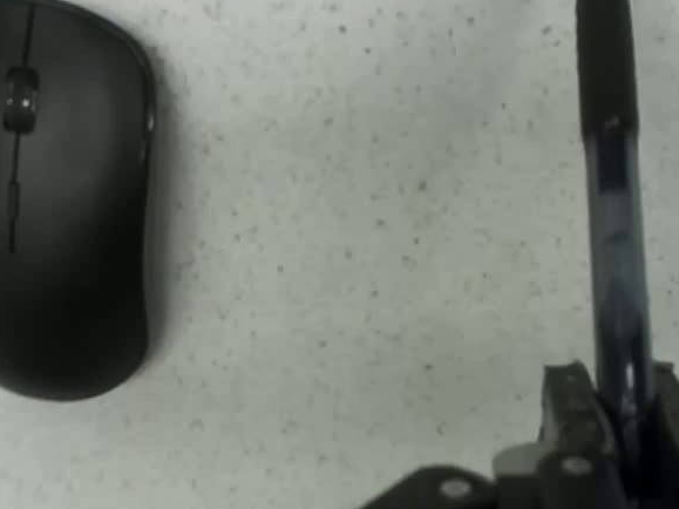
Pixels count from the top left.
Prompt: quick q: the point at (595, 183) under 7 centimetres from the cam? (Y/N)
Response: N

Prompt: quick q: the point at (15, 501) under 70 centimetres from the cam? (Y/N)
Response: Y

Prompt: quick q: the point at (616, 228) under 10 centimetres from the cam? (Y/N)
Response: N

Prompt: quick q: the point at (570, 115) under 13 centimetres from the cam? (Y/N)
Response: N

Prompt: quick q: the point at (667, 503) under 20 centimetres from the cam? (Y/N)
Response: Y

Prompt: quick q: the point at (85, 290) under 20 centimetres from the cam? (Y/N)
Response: N

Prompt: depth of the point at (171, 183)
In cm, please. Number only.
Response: 25.8

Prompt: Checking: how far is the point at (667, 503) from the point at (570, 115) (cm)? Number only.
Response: 13.0

